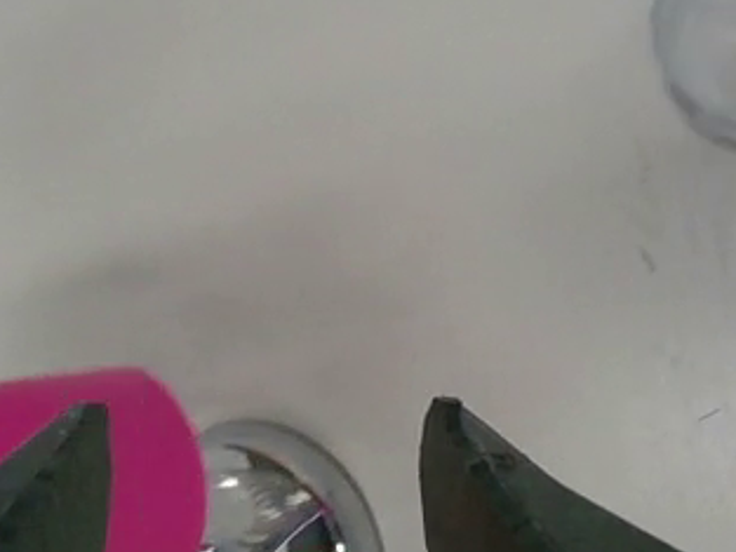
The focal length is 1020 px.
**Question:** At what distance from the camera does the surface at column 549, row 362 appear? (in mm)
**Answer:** Roughly 464 mm from the viewpoint.

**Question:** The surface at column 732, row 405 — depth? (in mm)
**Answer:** It's 429 mm away.

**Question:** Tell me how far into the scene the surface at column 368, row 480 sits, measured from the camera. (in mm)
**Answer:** Roughly 508 mm.

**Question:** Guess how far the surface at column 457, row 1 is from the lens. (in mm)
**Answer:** The surface at column 457, row 1 sits about 482 mm away.

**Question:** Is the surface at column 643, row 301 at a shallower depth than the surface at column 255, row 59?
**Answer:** Yes

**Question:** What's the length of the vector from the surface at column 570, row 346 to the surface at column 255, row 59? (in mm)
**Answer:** I'd say 222 mm.

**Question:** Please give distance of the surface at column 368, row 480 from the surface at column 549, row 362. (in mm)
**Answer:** Close to 111 mm.

